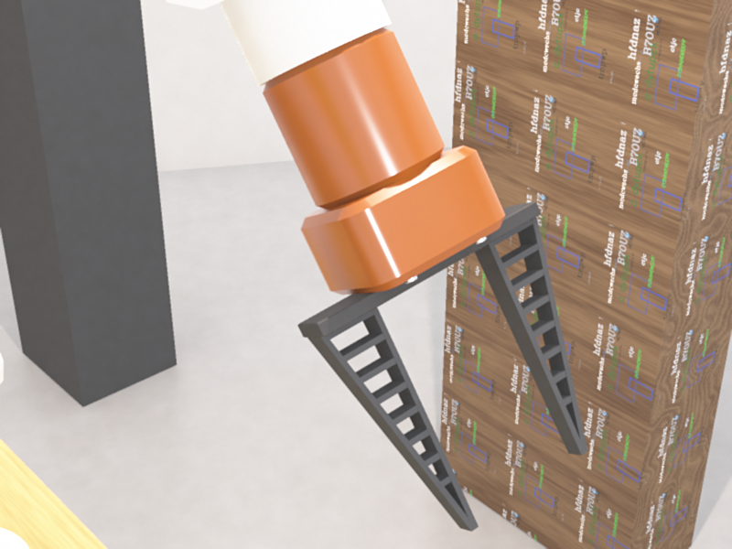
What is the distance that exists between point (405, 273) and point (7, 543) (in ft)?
1.69

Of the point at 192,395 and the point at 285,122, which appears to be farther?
the point at 192,395

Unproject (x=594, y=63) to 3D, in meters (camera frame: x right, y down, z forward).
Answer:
(0.311, -0.287, 1.616)

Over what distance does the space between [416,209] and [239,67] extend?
114.04 inches

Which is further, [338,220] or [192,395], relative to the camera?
[192,395]

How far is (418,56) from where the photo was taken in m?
3.35

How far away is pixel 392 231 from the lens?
1.427 ft

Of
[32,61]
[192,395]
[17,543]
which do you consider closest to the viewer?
[17,543]

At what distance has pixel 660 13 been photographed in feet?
4.94

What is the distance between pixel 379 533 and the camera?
2.10m

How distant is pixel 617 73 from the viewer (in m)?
1.59

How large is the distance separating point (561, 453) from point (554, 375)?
1.50 m

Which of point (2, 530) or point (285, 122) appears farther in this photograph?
point (2, 530)

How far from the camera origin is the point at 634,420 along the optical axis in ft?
5.88

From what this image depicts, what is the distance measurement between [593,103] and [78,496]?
1195 millimetres

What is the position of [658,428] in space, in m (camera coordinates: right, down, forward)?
(0.444, 0.234, 1.800)

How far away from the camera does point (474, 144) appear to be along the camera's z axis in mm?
1853

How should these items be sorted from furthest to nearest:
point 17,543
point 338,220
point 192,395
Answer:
point 192,395 → point 17,543 → point 338,220

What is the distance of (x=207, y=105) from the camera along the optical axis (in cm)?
329.9

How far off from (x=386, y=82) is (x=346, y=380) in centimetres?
11.4

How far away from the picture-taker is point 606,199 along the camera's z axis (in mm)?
1684

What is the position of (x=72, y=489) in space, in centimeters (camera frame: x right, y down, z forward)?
(-54.5, 40.0, 220.2)

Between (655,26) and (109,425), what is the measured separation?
1.37 metres
